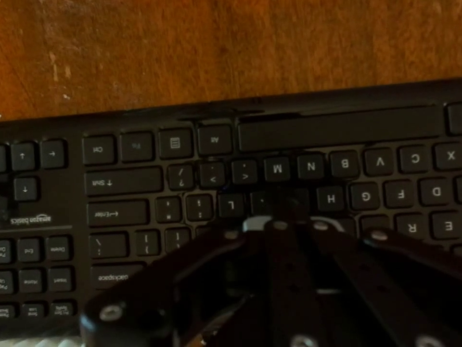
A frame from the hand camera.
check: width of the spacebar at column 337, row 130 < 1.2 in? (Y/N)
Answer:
Y
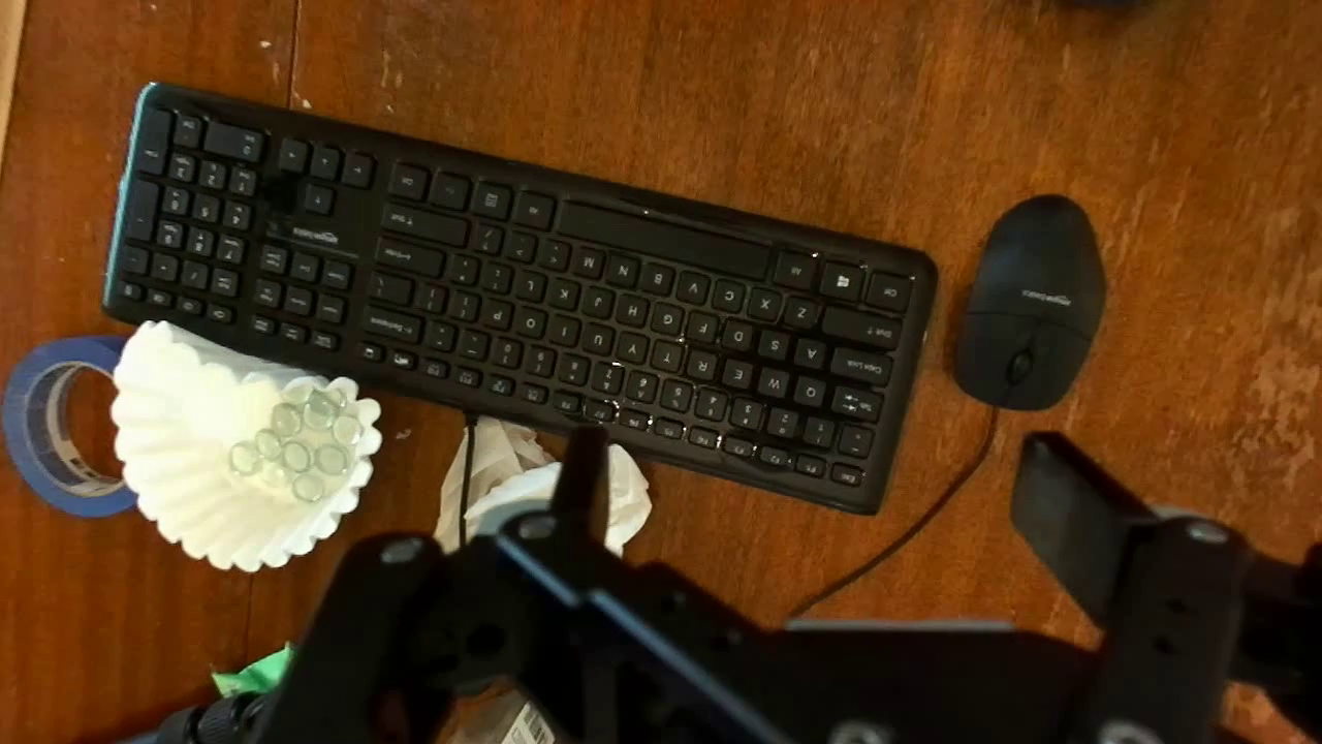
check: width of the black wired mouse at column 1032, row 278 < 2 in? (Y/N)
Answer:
N
